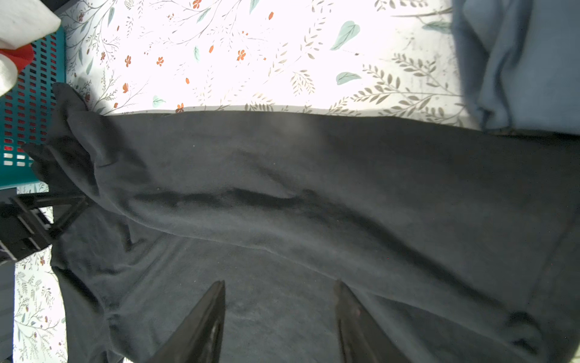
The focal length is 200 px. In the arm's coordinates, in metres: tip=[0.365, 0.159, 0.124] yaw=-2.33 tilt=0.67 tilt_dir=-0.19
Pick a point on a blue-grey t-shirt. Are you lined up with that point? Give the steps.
Blue-grey t-shirt: pixel (517, 63)
Where the gripper would land, going straight down: (318, 246)
Offset right in the image ≈ 0.121 m
Offset up in the image ≈ 0.111 m
Image right, in the arm's axes = (cos(yaw), sin(yaw)) = (cos(-2.33), sin(-2.33)) = (-0.688, -0.725)
Image up, in the arm's axes = (-sin(yaw), cos(yaw)) = (0.725, -0.688)
Move = offset right × image right + offset up × image up = 0.121 × (-0.688, -0.725) + 0.111 × (0.725, -0.688) = (-0.003, -0.164) m
Target = tip + move = (0.365, 0.159) + (-0.003, -0.164) = (0.362, -0.005) m
Distance to move = √((-0.003)² + (-0.164)²) = 0.164 m
Lined up (within 0.02 m)? 0.164 ≥ 0.02, so no
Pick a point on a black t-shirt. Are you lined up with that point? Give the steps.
Black t-shirt: pixel (313, 172)
Where the gripper would land, going straight down: (318, 246)
Offset right in the image ≈ -0.006 m
Offset up in the image ≈ 0.062 m
Image right, in the arm's axes = (cos(yaw), sin(yaw)) = (cos(-2.33), sin(-2.33)) = (-0.688, -0.725)
Image up, in the arm's axes = (-sin(yaw), cos(yaw)) = (0.725, -0.688)
Move = offset right × image right + offset up × image up = -0.006 × (-0.688, -0.725) + 0.062 × (0.725, -0.688) = (0.049, -0.038) m
Target = tip + move = (0.365, 0.159) + (0.049, -0.038) = (0.414, 0.121) m
Distance to move = √(0.049² + (-0.038)²) = 0.062 m
Lined up (within 0.02 m)? 0.062 ≥ 0.02, so no
